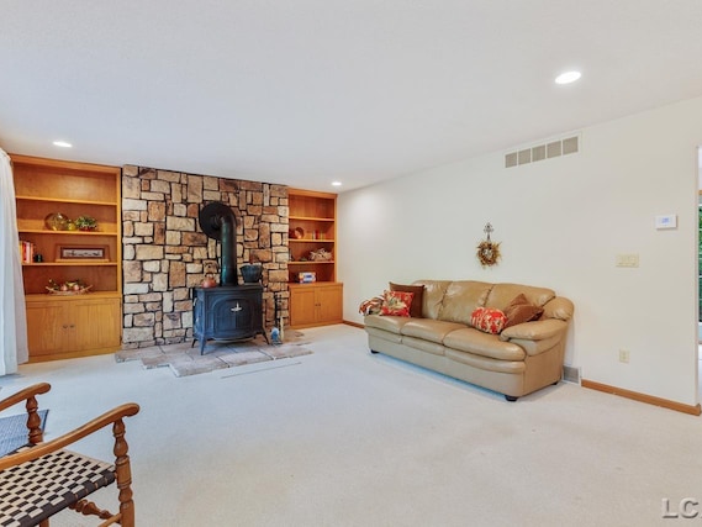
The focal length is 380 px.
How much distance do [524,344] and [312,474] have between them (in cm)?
209

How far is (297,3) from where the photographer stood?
6.05ft

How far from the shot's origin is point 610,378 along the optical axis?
3511 mm

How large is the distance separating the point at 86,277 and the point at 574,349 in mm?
6129

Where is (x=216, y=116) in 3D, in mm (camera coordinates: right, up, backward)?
(-1174, 1283, -3328)

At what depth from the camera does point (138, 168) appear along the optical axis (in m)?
5.17

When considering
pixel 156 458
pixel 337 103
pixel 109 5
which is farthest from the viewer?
pixel 337 103

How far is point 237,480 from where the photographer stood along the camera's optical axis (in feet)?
7.17

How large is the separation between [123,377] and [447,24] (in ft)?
14.3

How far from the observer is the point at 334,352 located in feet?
16.5

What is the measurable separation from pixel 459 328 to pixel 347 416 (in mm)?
1603

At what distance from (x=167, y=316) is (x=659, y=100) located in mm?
5984

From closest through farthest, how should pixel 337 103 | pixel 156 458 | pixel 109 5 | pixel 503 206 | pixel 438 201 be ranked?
pixel 109 5
pixel 156 458
pixel 337 103
pixel 503 206
pixel 438 201

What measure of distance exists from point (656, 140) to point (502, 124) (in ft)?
4.09

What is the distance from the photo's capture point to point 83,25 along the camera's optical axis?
2.03 meters

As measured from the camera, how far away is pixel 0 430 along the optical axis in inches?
112

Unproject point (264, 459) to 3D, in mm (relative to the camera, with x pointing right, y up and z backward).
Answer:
(-546, -1242, -2409)

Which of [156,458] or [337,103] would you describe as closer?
[156,458]

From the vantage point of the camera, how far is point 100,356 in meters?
4.92

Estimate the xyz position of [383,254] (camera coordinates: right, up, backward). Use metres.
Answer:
(0.53, 0.14, -6.22)

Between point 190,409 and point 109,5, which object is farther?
point 190,409

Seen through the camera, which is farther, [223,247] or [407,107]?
[223,247]

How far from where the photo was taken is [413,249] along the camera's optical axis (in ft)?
18.5
